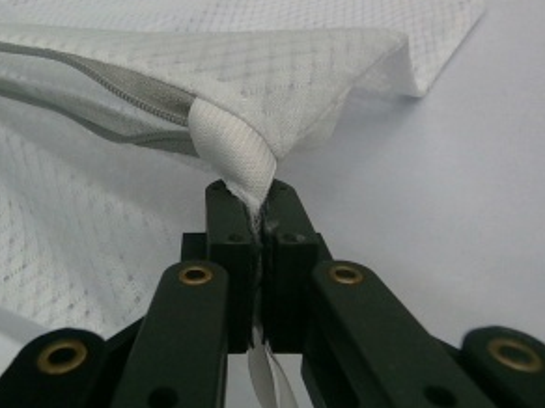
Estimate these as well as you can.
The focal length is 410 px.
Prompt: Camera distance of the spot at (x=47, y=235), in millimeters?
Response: Maybe 164 millimeters.

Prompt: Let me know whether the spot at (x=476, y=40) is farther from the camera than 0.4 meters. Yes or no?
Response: No

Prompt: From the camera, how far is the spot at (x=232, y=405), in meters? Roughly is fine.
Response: It's about 0.13 meters away.

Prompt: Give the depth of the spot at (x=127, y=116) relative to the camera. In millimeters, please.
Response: It's 163 millimeters away.

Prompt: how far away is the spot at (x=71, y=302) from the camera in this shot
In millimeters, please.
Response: About 155 millimeters from the camera.

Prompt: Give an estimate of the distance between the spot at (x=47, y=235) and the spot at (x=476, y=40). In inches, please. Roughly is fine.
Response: Roughly 11 inches.

